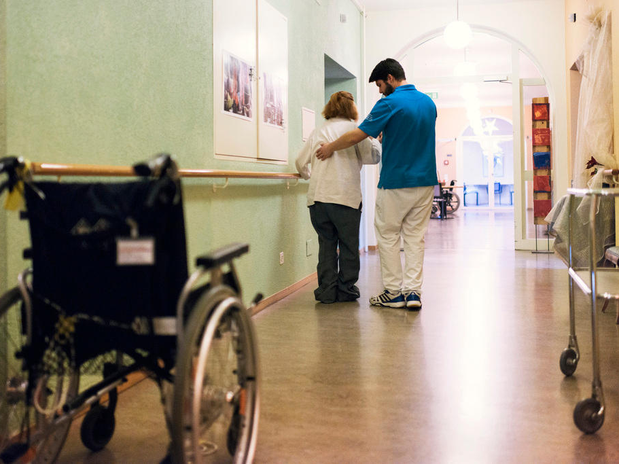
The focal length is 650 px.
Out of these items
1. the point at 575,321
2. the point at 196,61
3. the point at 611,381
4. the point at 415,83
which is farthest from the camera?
the point at 415,83

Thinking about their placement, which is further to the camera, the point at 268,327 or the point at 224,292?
the point at 268,327

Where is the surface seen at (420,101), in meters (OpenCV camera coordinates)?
(0.74, -0.88, 4.39)

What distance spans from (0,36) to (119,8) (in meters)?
0.74

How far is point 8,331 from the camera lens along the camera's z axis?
206cm

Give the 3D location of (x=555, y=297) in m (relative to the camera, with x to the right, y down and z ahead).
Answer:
(1.84, 0.49, 4.91)

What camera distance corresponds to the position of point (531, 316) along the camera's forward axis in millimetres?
4209

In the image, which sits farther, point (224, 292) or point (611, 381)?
point (611, 381)

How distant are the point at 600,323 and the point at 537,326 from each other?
1.55 ft

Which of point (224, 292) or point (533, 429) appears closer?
point (224, 292)

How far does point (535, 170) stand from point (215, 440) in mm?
7258

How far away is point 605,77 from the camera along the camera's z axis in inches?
200

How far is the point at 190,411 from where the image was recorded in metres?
1.38

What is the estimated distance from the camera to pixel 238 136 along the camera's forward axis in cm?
402

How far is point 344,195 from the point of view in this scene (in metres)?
4.65

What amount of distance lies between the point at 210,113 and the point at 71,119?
1308mm

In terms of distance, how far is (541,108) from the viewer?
819cm

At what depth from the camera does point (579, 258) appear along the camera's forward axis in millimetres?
3112

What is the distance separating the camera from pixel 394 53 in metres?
8.57

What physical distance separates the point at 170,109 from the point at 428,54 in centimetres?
1002

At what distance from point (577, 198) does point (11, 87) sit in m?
2.69

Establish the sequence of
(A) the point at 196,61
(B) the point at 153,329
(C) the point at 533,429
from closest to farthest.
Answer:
(B) the point at 153,329 < (C) the point at 533,429 < (A) the point at 196,61

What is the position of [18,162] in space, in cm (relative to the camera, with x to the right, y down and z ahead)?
(-70, -17, 154)
